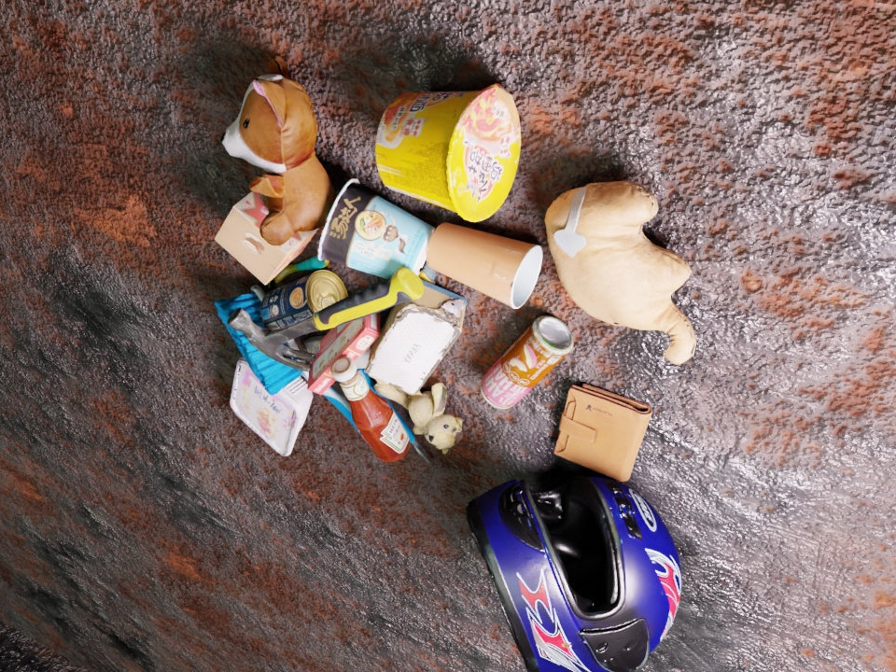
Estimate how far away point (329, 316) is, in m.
1.099
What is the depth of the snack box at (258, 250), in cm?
113.5
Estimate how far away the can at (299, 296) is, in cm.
121.1
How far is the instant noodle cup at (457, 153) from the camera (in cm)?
91.2
